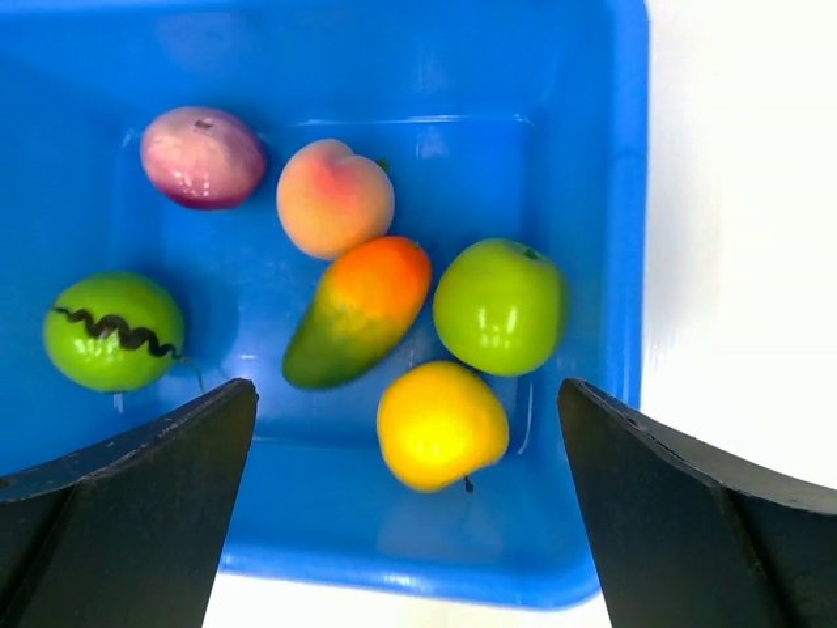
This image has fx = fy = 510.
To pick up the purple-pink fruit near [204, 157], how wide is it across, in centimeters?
Roughly 8 centimeters.
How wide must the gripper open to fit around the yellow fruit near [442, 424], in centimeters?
Close to 7 centimeters.
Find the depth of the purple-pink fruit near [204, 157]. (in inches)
Roughly 13 inches from the viewpoint.
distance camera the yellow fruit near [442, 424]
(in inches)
Its depth is about 11 inches.
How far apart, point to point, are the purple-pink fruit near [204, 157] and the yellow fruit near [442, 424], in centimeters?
Somewhere around 22 centimeters.
